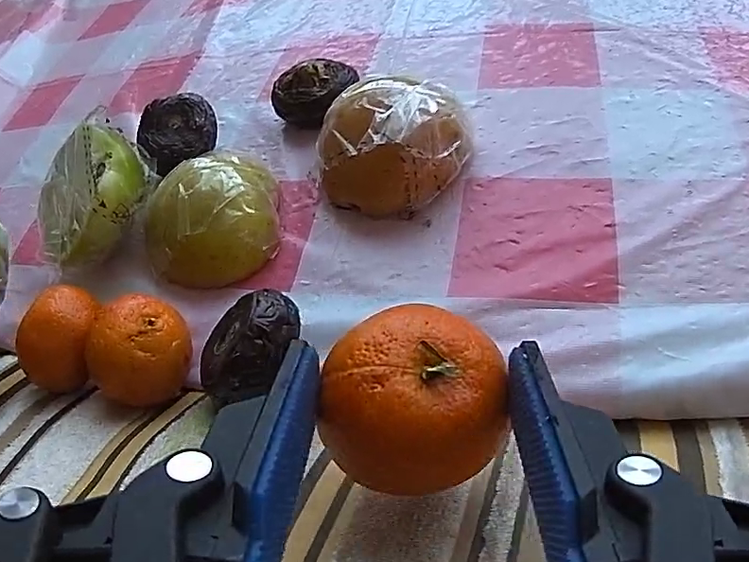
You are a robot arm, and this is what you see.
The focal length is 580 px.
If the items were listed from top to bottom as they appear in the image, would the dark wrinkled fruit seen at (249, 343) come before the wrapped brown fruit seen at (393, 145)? No
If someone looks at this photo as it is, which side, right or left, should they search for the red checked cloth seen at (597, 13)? Right
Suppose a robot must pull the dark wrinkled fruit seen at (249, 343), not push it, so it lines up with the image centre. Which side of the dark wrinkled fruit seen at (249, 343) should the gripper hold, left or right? Right
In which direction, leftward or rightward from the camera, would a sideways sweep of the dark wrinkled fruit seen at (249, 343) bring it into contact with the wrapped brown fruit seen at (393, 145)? Rightward
